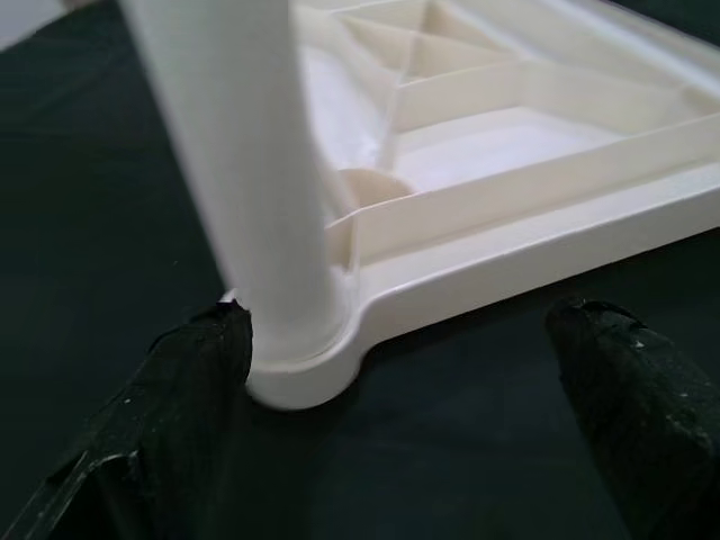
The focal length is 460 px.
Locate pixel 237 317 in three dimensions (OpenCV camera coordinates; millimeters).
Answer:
(-26, 11, 94)

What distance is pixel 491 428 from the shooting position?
0.159 metres

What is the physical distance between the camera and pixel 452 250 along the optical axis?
0.191 metres

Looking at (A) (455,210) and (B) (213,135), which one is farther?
(A) (455,210)

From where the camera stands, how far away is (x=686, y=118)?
9.92 inches

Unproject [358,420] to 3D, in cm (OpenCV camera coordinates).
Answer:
(-0.1, 5.5, 16.3)

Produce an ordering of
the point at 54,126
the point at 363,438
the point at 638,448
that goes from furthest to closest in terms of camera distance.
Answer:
the point at 54,126 → the point at 363,438 → the point at 638,448

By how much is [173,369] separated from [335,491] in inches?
3.85

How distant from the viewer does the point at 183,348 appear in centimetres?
7.7

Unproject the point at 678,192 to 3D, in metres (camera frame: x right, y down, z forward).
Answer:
(0.138, -0.032, 0.197)

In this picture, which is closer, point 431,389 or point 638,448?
point 638,448

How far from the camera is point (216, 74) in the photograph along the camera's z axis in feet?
0.327

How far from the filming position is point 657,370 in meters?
0.069

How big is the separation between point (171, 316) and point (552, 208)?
178 millimetres

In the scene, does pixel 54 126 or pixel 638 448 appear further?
pixel 54 126

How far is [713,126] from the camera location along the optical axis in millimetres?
219

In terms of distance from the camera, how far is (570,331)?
0.091 m

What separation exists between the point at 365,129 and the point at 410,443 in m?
0.185

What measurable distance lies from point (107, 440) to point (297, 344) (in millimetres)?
98

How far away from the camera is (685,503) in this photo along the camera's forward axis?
0.199ft

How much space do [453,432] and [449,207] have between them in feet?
0.295

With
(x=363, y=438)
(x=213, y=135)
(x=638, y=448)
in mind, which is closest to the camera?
(x=638, y=448)
